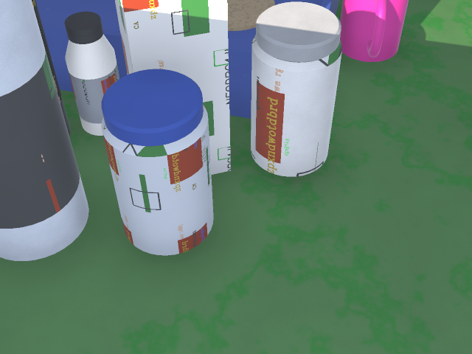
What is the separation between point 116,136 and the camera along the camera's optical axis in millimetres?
393

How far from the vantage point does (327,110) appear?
485 millimetres

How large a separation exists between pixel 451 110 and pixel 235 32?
0.25m

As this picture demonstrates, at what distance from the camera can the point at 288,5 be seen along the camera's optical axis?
47.1 cm

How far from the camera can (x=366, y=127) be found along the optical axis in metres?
0.58

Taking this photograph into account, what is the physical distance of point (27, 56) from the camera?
0.37 metres

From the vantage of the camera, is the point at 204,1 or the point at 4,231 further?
the point at 4,231

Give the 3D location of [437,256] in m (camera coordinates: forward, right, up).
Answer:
(0.470, 0.157, -0.062)

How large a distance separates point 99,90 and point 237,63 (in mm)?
125

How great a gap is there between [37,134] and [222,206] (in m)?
0.17

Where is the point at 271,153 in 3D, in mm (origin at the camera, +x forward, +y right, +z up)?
(510, 30, 20)

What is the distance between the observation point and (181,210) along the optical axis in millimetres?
434

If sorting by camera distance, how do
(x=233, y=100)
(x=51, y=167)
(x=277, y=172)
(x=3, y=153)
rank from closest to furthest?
(x=3, y=153), (x=51, y=167), (x=277, y=172), (x=233, y=100)

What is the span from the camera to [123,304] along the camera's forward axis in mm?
442

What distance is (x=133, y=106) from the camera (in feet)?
1.29

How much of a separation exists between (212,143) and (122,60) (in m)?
0.14

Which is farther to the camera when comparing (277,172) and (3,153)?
(277,172)

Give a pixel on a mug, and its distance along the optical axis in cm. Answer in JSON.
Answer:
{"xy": [363, 26], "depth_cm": 62.2}
